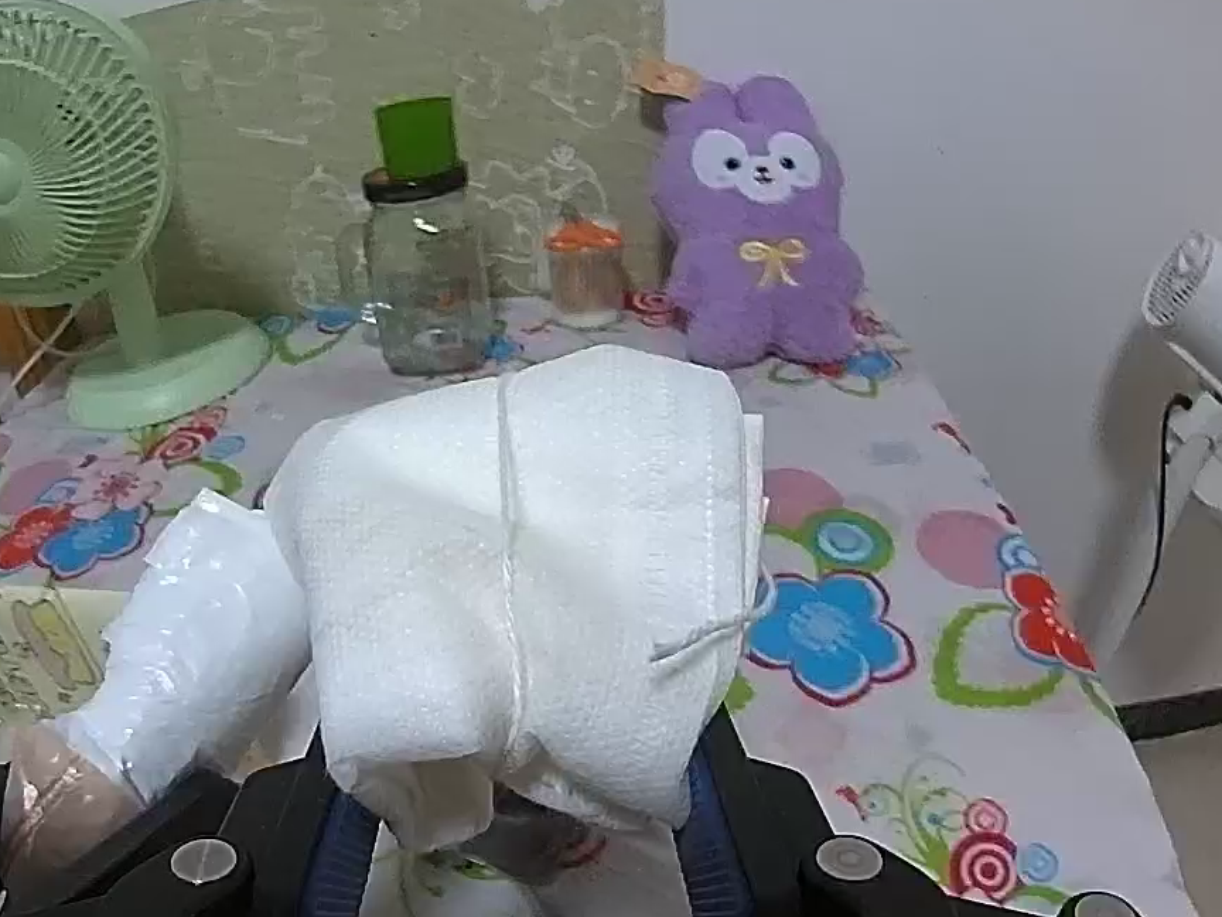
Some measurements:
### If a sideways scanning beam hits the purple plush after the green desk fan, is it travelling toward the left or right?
Right

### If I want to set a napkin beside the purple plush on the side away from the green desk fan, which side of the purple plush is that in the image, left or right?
Right

